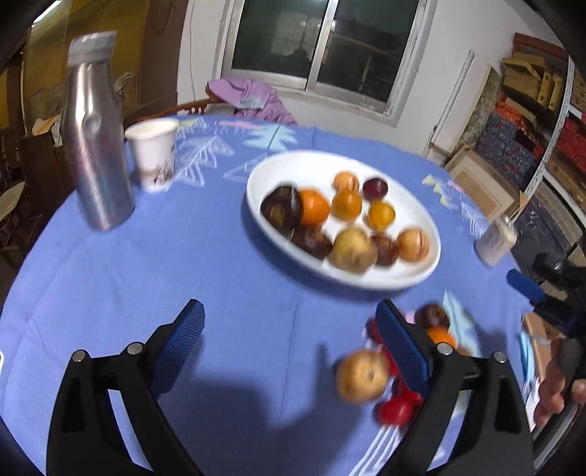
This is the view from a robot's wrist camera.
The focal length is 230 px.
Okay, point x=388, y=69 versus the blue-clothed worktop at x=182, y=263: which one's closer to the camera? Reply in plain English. That would be the blue-clothed worktop at x=182, y=263.
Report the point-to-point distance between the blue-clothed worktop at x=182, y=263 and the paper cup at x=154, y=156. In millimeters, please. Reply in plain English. Looks like 142 mm.
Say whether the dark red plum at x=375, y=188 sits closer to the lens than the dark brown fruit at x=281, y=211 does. no
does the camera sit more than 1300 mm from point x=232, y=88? no
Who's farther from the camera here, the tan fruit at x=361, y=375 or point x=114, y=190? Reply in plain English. That would be point x=114, y=190.
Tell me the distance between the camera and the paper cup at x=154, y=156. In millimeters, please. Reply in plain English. Estimated at 223 mm.
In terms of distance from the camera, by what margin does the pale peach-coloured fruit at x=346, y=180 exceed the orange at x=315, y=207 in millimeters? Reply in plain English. 81 mm behind.
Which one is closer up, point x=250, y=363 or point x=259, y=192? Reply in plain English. Pretty sure it's point x=250, y=363.
